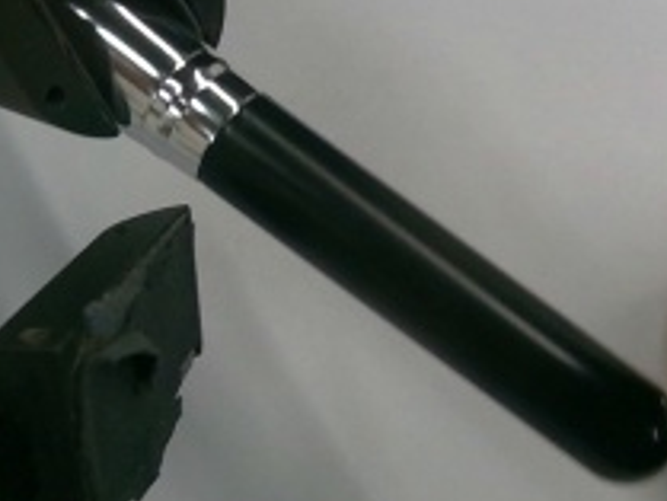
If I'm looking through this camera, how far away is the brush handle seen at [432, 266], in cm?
approx. 9.8 cm
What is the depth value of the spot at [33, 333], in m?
approx. 0.066 m
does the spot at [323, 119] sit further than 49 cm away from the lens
no
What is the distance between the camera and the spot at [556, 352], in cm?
approx. 9.5 cm
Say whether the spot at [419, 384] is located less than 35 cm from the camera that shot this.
yes
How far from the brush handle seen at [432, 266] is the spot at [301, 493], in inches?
approx. 3.4 in
